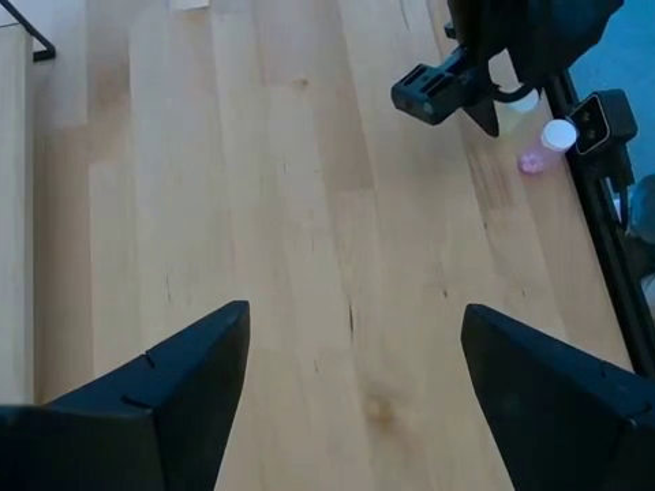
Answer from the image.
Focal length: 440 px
### State the distance between the gripper fingertips and the white cap at 561,134.
around 0.346 m

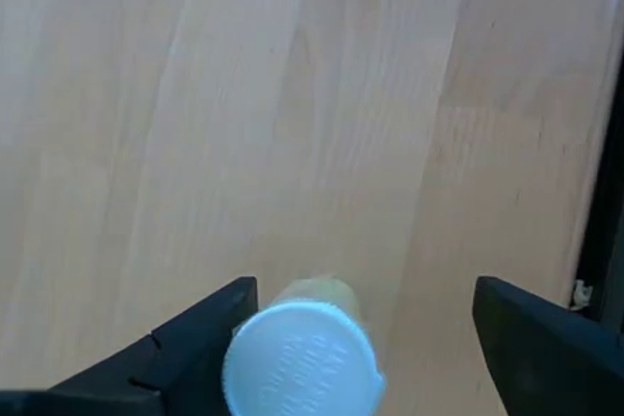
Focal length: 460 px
### State the distance between the gripper fingertips and the white cap.
around 0.036 m

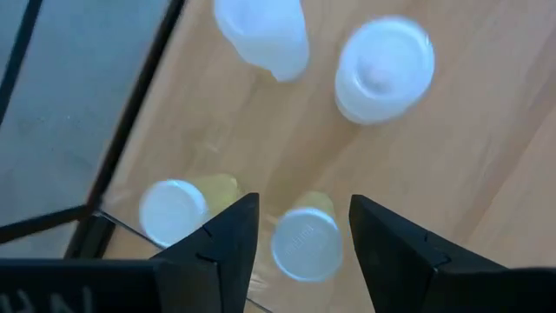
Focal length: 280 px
### State the distance between the gripper fingertips and the small bottle at 385,72.
around 0.057 m

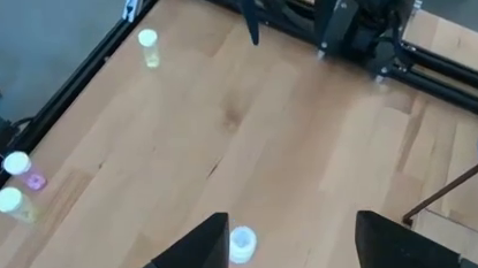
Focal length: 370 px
### State the distance between the gripper fingertips and the pink bottle.
around 0.439 m

